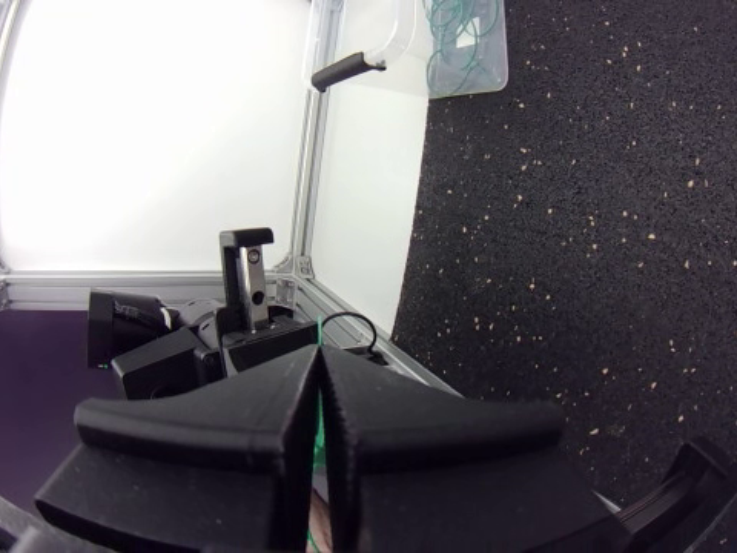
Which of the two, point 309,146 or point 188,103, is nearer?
point 188,103

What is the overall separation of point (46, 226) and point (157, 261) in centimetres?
27.8

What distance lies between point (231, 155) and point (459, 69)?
516 mm

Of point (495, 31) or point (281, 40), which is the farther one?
point (281, 40)

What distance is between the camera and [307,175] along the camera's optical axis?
2.462 feet

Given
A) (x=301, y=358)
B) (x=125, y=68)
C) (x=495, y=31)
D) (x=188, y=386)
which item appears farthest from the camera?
(x=125, y=68)

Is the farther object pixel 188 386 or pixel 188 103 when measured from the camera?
pixel 188 103

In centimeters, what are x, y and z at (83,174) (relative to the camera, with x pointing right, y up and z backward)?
(-57.5, 20.6, -51.4)

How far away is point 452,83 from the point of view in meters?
0.384

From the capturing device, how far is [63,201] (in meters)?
0.505

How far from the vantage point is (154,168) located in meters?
0.597

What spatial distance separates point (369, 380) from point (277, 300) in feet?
2.456

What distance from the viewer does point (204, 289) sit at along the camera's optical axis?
2.282 feet

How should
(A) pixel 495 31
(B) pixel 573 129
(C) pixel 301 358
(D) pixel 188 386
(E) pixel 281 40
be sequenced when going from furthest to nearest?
(E) pixel 281 40 > (A) pixel 495 31 > (B) pixel 573 129 > (D) pixel 188 386 > (C) pixel 301 358

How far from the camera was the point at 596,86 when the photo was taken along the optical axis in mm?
240

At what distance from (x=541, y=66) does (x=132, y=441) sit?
0.408 meters

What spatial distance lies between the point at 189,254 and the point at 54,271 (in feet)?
1.072

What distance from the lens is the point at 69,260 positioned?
0.546m

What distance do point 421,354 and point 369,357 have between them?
0.075 meters

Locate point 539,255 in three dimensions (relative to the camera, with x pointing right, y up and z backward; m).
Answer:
(0.173, 0.019, -0.321)

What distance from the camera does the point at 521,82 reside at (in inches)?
12.26

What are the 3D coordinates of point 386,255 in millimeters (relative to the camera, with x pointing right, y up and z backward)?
(28, 33, -557)

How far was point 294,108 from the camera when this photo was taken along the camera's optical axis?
2.342 ft
